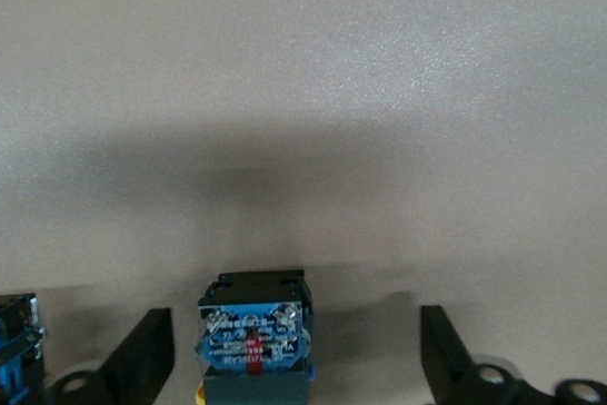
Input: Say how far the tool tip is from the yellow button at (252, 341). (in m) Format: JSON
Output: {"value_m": 0.029}
